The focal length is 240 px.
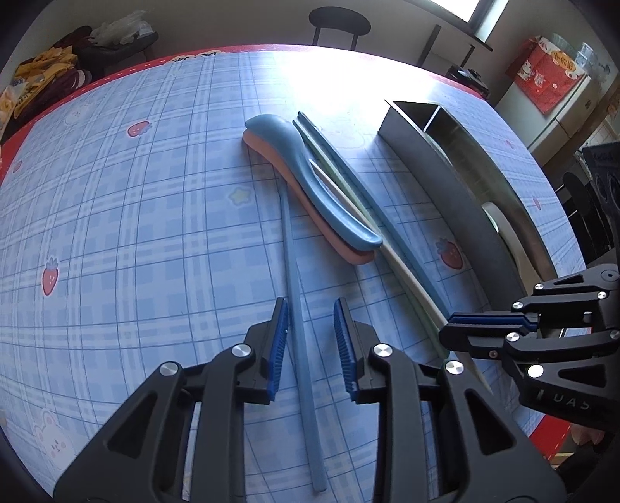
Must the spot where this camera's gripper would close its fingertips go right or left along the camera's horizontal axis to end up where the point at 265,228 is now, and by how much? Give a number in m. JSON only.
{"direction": "left", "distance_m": 0.028}

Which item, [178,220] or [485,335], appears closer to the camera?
[485,335]

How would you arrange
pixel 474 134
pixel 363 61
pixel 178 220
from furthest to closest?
pixel 363 61
pixel 474 134
pixel 178 220

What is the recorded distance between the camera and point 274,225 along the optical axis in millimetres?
152

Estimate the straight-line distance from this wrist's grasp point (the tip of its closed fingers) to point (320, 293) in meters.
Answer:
0.013

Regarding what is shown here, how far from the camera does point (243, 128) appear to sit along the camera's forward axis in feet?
0.611

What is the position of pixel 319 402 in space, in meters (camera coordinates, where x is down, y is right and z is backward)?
(0.084, 0.005, -0.112)

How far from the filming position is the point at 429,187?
0.186m

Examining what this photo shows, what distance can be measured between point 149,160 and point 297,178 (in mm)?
126

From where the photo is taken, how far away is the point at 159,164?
15.6cm

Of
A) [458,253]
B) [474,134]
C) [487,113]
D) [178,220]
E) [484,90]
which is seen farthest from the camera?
[484,90]

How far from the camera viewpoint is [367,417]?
0.365ft

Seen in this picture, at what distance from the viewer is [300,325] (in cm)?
12.9

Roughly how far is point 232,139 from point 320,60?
0.795 feet

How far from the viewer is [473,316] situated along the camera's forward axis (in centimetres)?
11.6

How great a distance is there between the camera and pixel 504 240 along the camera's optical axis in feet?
0.587

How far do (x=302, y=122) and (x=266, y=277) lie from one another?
0.150m

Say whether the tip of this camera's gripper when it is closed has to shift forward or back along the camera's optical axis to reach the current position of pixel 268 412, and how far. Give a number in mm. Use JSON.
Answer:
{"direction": "back", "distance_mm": 26}

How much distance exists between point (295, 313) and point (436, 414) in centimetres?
9.1

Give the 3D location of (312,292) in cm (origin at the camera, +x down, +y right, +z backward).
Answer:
(2.6, 0.1, -13.8)

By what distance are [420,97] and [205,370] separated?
420mm

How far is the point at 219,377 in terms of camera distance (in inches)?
2.50

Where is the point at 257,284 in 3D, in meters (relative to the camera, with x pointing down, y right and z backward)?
(0.020, -0.030, -0.134)

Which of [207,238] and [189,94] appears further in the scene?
[189,94]

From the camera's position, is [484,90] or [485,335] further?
[484,90]

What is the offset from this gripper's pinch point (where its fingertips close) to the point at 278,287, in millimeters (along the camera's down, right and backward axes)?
(-12, -18, -5)

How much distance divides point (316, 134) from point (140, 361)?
0.707 ft
